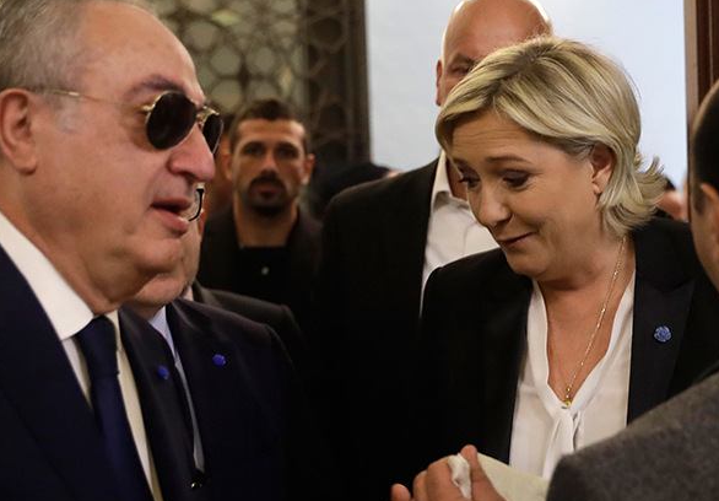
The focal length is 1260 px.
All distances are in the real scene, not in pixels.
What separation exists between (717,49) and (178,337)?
5.42 feet

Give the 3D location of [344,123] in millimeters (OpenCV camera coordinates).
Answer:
(-73, -626, 6262)

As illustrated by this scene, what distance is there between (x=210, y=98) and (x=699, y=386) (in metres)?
5.13

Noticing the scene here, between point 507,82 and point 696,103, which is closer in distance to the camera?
point 507,82

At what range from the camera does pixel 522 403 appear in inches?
80.6

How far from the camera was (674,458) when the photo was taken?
1065 millimetres

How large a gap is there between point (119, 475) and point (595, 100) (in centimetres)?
102

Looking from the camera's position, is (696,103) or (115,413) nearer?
(115,413)

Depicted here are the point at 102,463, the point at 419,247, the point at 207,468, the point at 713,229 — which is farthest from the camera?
the point at 419,247

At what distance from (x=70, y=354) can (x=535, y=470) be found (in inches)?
31.8

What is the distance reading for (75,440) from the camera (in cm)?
144

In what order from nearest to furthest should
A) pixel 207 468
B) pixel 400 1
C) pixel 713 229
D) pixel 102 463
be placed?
pixel 713 229 → pixel 102 463 → pixel 207 468 → pixel 400 1

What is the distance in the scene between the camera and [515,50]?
212 cm

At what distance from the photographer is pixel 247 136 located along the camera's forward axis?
14.7 feet

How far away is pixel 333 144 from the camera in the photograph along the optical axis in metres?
6.27

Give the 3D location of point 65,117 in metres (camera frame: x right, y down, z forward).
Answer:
(-0.36, -0.16, 1.55)

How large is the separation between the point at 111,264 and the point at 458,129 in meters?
0.79

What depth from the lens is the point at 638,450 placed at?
108cm

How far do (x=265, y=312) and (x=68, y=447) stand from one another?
1.59 m

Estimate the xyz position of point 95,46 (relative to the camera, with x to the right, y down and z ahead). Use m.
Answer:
(-0.32, -0.25, 1.57)

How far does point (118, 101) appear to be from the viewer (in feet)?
5.16

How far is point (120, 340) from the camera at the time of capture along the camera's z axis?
5.60 ft
